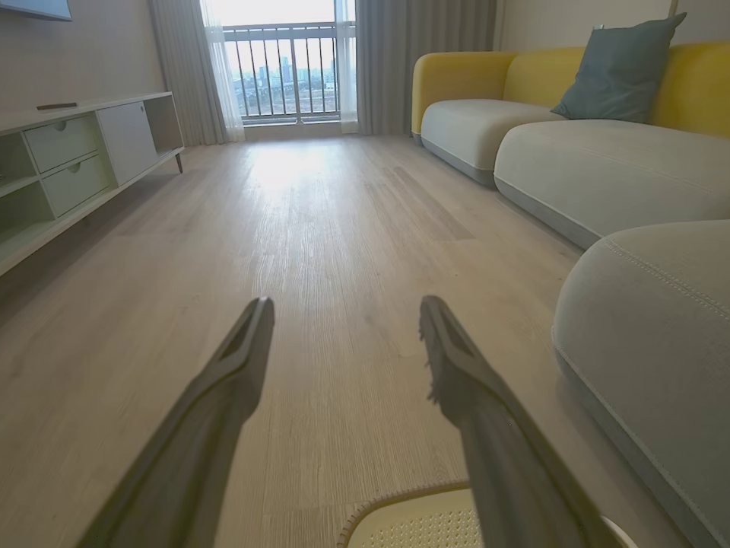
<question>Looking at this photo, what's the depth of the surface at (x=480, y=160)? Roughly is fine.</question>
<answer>187 cm</answer>
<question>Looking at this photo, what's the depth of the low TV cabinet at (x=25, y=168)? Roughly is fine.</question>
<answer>107 cm</answer>
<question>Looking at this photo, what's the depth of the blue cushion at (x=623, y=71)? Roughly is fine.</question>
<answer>152 cm</answer>
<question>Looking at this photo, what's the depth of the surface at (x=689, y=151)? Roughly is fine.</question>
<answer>101 cm</answer>
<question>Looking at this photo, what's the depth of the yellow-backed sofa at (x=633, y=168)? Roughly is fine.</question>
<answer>102 cm</answer>
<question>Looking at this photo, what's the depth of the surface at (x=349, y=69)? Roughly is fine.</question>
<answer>341 cm</answer>
